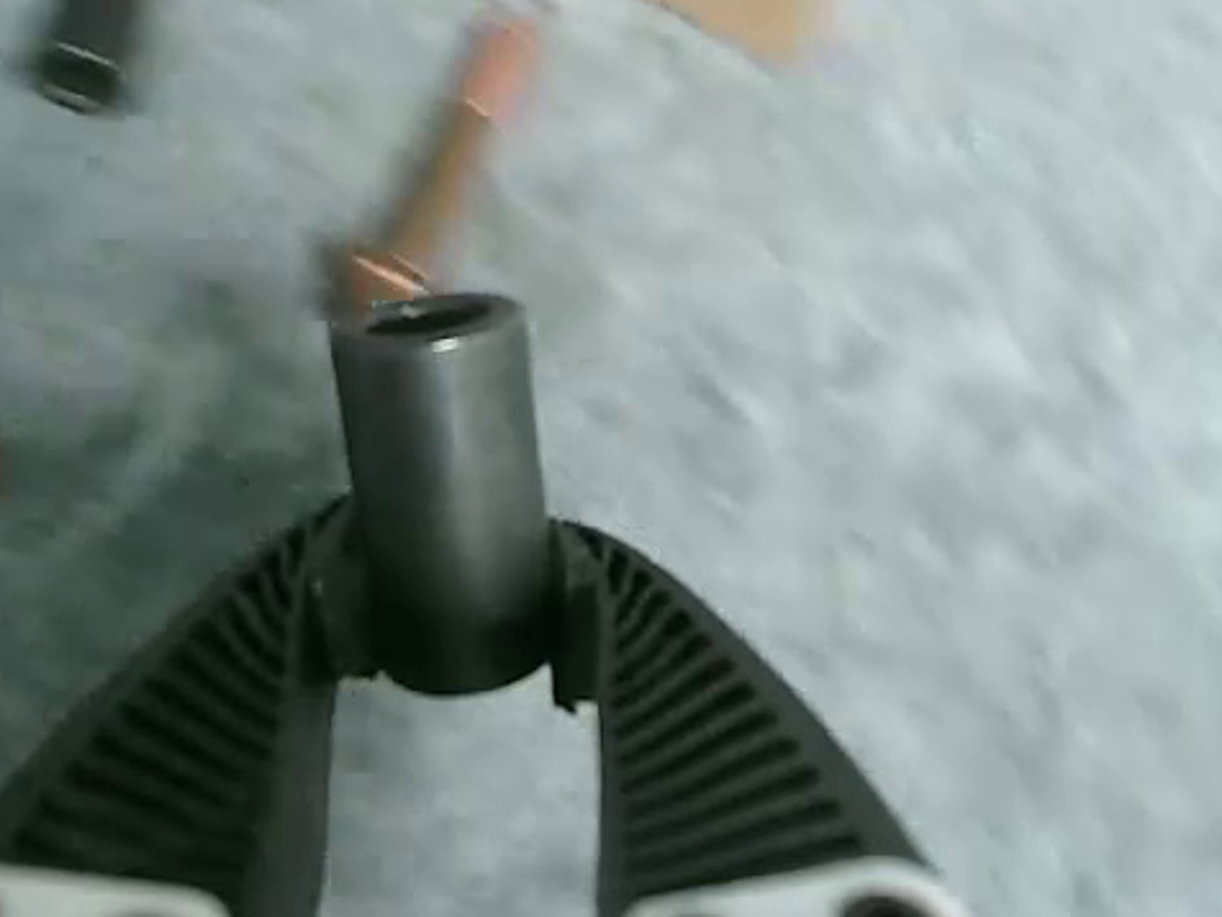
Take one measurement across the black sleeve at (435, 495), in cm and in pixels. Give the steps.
Physical span ≈ 1.8 cm
Endpoints: (354, 506), (542, 481)
Span in pixels = √((542 − 354)² + (506 − 481)²) = 190 px
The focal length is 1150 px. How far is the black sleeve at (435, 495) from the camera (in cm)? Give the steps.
Depth = focal length × physical span ÷ span in pixels = 1150 × 1.8 ÷ 190 = 10.9 cm
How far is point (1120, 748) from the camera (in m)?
0.182
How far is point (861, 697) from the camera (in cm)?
17.8
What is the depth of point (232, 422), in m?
0.178
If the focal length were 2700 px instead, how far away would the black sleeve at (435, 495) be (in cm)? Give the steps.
Depth = focal length × physical span ÷ span in pixels = 2700 × 1.8 ÷ 190 = 25.6 cm
